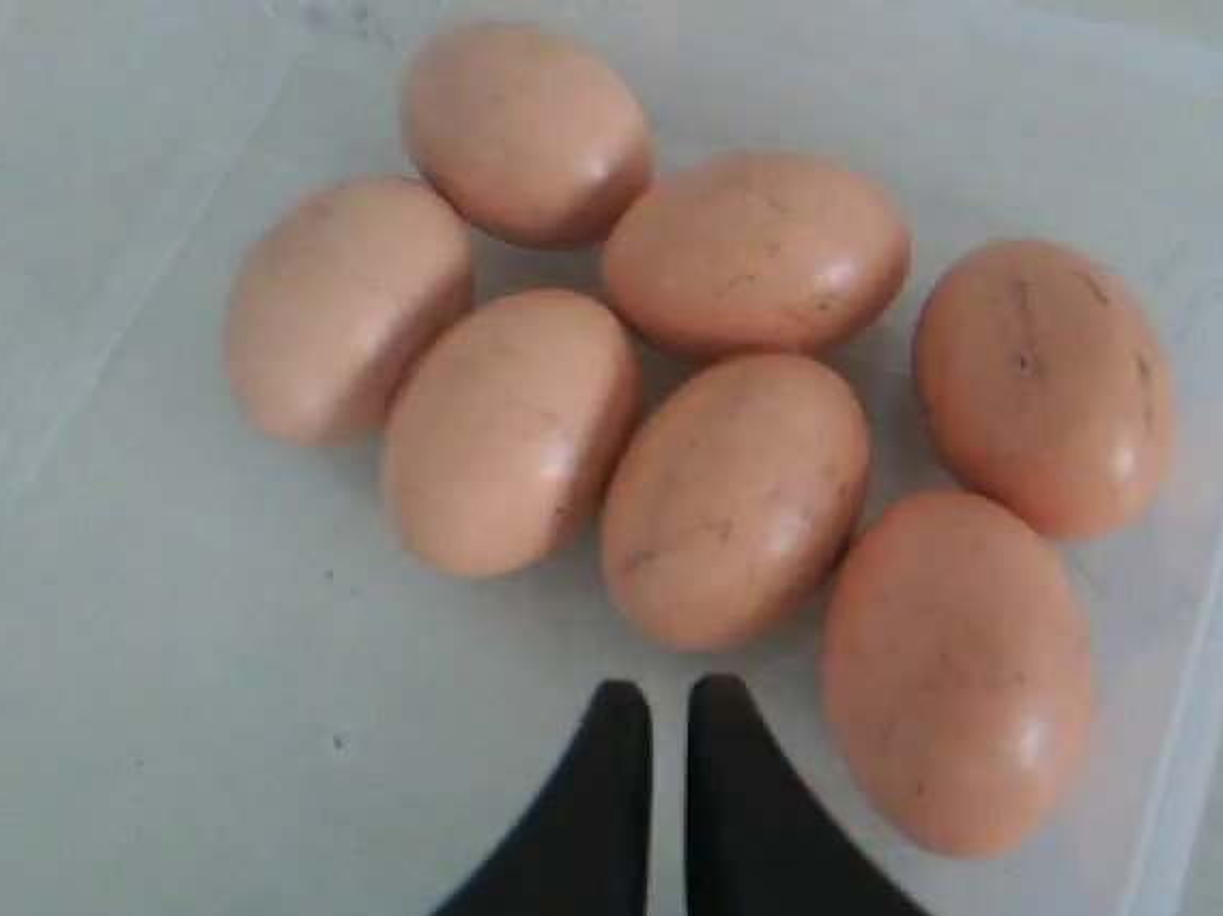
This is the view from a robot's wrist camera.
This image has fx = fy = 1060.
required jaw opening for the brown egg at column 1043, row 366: 1.9 in
